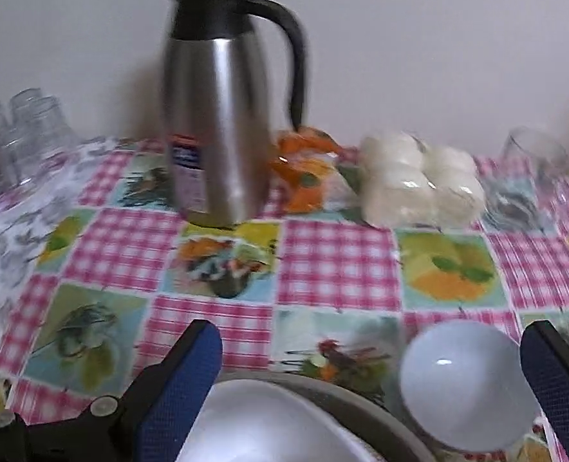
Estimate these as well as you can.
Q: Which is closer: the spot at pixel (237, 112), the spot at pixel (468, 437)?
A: the spot at pixel (468, 437)
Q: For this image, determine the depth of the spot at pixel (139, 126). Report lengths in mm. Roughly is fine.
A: 609 millimetres
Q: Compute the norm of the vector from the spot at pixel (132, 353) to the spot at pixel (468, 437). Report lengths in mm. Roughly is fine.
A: 293 millimetres
